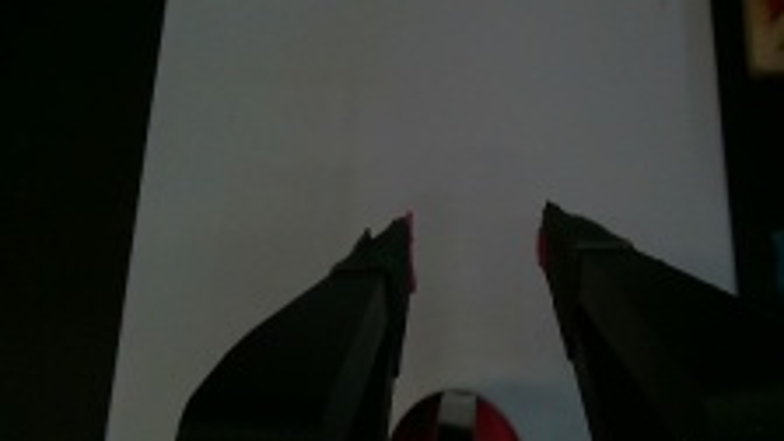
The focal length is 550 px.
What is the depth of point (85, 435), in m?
0.223
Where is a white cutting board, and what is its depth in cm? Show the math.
Position in the image: (463, 33)
Edge pixels: (150, 156), (728, 237)
Apparent span = sqrt((728 - 150)^2 + (237 - 156)^2) = 584 px
Physical span: about 25.4 cm
Depth = focal length * physical span / apparent span = 550 * 25.4 / 584 = 23.9 cm
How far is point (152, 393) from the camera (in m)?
0.225
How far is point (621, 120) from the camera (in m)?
0.239
